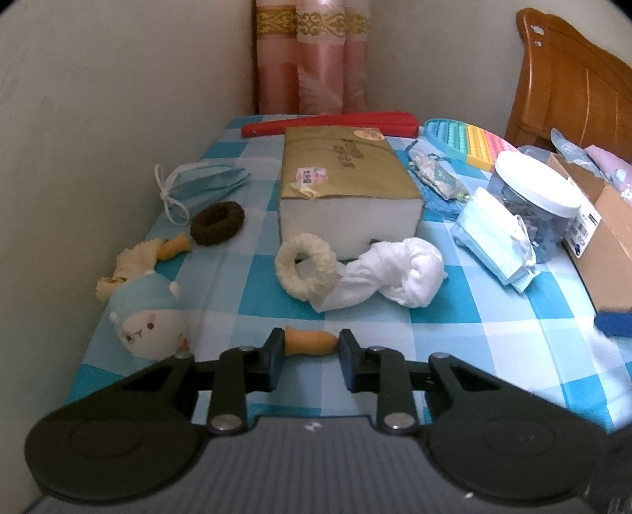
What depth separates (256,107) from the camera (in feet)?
1.976

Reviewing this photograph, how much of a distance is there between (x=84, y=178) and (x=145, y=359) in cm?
12.8

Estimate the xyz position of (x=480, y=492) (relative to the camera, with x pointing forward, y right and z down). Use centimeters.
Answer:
(3.4, 3.0, 4.0)

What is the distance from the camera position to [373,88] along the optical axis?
97.7 cm

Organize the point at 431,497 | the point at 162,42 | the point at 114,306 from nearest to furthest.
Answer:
the point at 431,497 → the point at 114,306 → the point at 162,42

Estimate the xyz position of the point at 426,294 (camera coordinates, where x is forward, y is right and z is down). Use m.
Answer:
(0.166, 0.067, 0.017)

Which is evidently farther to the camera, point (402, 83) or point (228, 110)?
point (402, 83)

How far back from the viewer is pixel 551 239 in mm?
210

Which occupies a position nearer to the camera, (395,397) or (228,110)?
(395,397)

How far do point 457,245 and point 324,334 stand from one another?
0.508 feet

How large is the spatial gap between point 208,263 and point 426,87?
1145 millimetres

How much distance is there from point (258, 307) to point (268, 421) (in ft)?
0.429

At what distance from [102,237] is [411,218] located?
8.87 inches

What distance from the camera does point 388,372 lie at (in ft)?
0.278

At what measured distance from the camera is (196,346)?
6.48 inches

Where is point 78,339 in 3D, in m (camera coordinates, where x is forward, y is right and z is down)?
(0.149, -0.162, 0.051)

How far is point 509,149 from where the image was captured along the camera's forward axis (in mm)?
425

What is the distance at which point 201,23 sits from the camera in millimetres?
257

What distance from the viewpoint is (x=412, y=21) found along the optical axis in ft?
2.499

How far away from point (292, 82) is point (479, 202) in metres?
0.498

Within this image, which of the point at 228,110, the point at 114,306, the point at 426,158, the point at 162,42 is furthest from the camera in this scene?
the point at 228,110

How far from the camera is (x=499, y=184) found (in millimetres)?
226

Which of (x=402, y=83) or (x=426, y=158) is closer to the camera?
(x=426, y=158)
